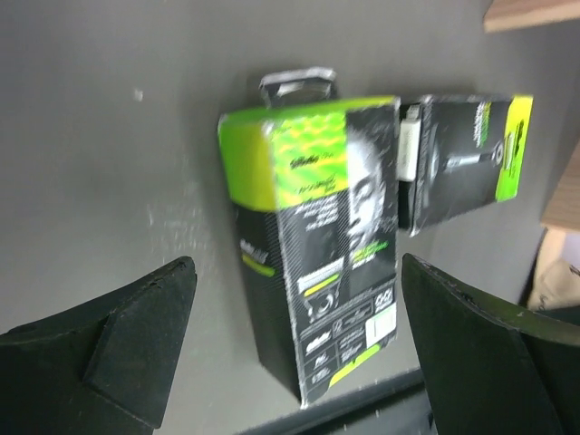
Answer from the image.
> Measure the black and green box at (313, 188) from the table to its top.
55 millimeters
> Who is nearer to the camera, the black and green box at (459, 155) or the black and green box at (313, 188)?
The black and green box at (313, 188)
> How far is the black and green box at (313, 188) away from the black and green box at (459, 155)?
152 millimeters
